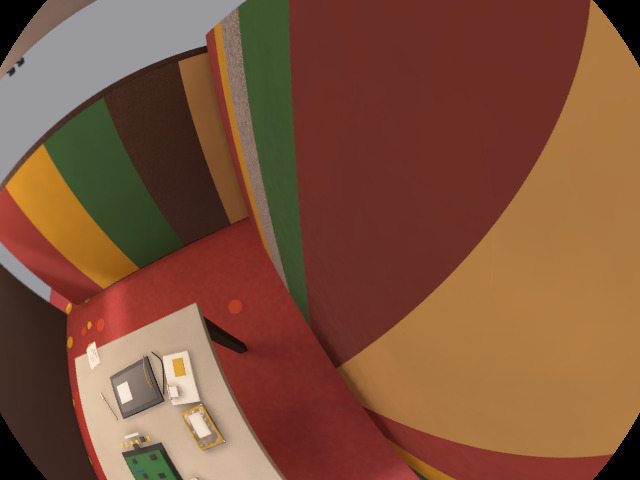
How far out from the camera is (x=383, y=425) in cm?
77.5

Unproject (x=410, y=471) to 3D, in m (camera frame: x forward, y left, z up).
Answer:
(0.762, -0.594, -1.521)

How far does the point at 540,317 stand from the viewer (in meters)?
0.094

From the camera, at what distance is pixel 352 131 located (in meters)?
0.215

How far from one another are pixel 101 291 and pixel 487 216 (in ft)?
9.241

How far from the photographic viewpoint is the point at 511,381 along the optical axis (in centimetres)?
12.4

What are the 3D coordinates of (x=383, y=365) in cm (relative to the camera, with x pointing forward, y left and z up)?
(43.0, -14.5, -28.7)

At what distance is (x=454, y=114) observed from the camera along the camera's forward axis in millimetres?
110

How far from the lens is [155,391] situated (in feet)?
1.690

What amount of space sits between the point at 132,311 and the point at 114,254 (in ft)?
1.742

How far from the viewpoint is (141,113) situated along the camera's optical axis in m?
0.846

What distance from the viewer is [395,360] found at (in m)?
0.360

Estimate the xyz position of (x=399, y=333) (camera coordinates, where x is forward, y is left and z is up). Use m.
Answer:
(0.307, -0.125, -0.147)

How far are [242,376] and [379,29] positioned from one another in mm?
1631

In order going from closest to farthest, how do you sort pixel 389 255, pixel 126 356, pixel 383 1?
1. pixel 383 1
2. pixel 389 255
3. pixel 126 356

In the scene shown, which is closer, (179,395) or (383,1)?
(383,1)

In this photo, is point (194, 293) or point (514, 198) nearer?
point (514, 198)

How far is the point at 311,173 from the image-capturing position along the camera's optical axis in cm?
35.5

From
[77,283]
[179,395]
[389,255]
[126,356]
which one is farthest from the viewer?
[77,283]

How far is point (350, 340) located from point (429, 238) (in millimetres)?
502

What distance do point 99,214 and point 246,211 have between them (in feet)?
4.331

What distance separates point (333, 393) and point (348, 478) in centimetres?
65.1
